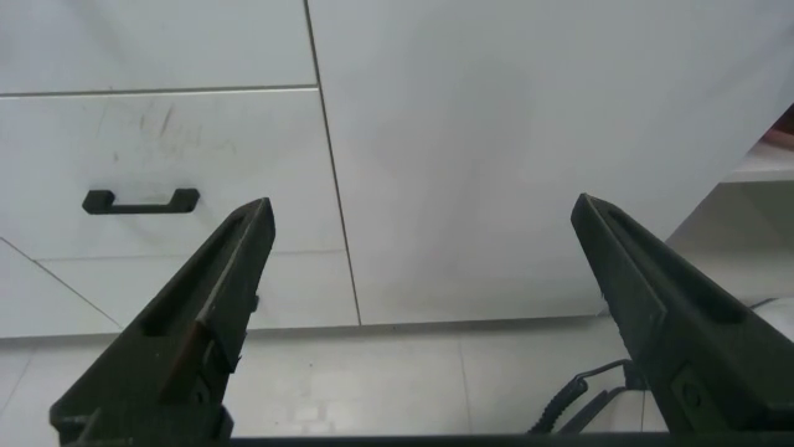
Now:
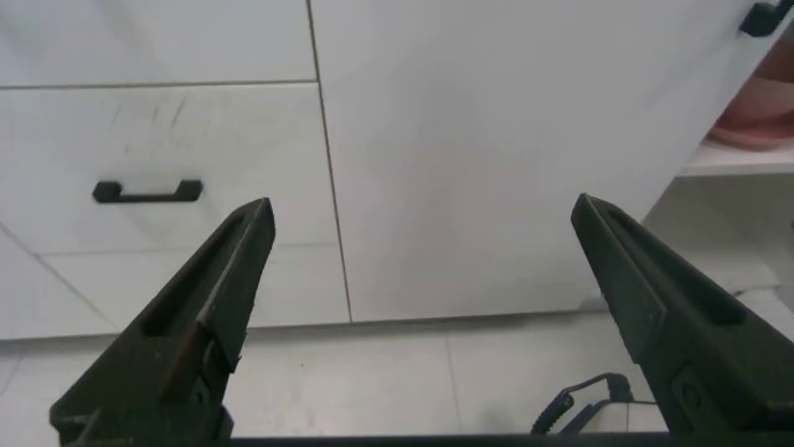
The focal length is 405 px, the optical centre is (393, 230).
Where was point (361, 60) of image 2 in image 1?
[367, 62]
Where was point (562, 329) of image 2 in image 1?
[579, 331]
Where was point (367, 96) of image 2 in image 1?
[374, 101]
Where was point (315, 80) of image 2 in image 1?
[316, 84]
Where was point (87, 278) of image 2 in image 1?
[87, 283]
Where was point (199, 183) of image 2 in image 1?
[195, 192]
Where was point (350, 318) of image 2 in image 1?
[359, 321]
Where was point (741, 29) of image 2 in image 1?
out of view
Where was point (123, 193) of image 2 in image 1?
[115, 202]
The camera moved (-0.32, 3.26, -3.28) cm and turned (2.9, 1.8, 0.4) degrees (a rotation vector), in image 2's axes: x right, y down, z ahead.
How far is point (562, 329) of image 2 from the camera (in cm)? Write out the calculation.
Same point in image 1: (579, 331)
Lens distortion: small
With the camera's turn undone = (579, 331) rotated by (-2.9, -1.8, -0.4) degrees = (567, 350)
Shift in y = 350 - 329 = 21 px
Pixels from centre = 350 - 230 = 120 px
Depth = (focal length * move down - pixels from centre * move ahead) / shift = (405 * 3.26 - 120 * (-3.28)) / 21 = (1320.3 - (-393.6)) / 21 = 1713.9 / 21 = 81.6 cm
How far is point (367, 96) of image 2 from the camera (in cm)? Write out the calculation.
Same point in image 1: (374, 101)
Lens distortion: small
With the camera's turn undone = (374, 101) rotated by (-2.9, -1.8, -0.4) degrees = (361, 123)
Shift in y = 123 - 96 = 27 px
Pixels from centre = 123 - 230 = -107 px
Depth = (focal length * move down - pixels from centre * move ahead) / shift = (405 * 3.26 - (-107) * (-3.28)) / 27 = (1320.3 - 350.96) / 27 = 969.34 / 27 = 35.9 cm
